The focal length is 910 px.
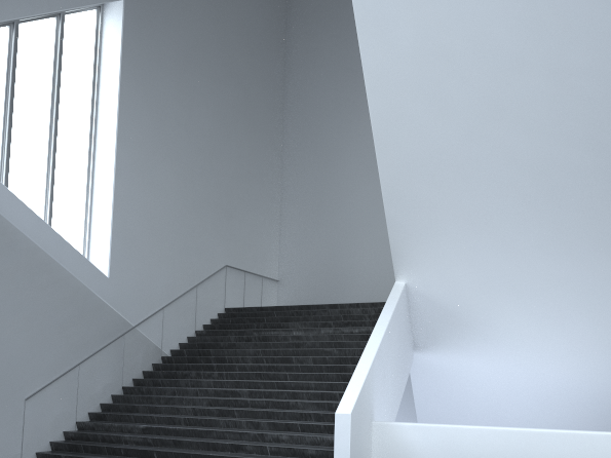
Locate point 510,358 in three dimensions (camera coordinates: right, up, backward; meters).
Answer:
(4.07, -2.57, -17.69)

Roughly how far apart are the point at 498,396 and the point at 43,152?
1042cm

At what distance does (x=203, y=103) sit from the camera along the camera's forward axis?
23.0 meters

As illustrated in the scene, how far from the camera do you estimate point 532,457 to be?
482 inches

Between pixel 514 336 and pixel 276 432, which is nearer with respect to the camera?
pixel 276 432

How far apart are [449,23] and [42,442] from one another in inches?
404

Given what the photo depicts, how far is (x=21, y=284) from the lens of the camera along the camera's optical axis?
53.7 feet

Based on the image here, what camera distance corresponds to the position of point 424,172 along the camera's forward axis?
15355mm

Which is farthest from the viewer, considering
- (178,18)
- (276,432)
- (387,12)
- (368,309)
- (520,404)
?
(178,18)

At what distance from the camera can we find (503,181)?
47.1 ft

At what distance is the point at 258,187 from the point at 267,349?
297 inches

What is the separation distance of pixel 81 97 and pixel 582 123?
10.9 m

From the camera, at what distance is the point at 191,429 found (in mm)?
15770

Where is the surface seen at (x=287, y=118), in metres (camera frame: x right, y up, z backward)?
(-0.53, 3.28, -27.61)

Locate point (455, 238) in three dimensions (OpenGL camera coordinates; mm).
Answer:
(2670, -170, -16091)

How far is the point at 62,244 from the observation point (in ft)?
57.4

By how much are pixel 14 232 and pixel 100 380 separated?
3.73m

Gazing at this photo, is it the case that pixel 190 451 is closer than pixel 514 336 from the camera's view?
Yes

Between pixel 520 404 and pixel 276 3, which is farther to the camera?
pixel 276 3

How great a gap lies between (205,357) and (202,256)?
3537 millimetres

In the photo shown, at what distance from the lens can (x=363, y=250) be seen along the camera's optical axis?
82.6 feet

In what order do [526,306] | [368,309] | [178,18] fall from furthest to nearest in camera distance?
1. [178,18]
2. [368,309]
3. [526,306]

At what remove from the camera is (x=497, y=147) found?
13924mm
